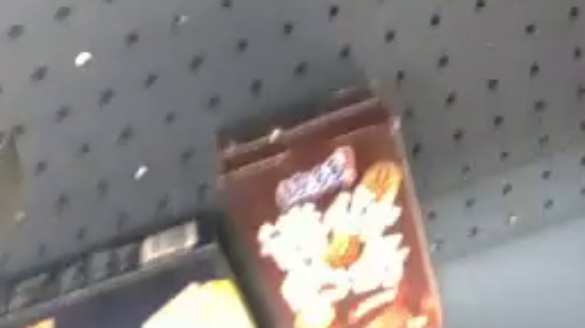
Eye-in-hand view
In the depth comparison of the surface at column 365, row 185 and the surface at column 244, row 301, the closer one is the surface at column 365, row 185.
Measured point to point, the surface at column 577, row 85 and the surface at column 244, row 5 are 19.8 cm apart.
Out of the surface at column 151, row 19 and the surface at column 577, row 85, closest to the camera is the surface at column 151, row 19.
Depth-wise, of the surface at column 244, row 5 and the surface at column 520, row 285, the nearer is the surface at column 244, row 5.
From where the picture was taken, the surface at column 342, row 83 is about 40.9 cm away.
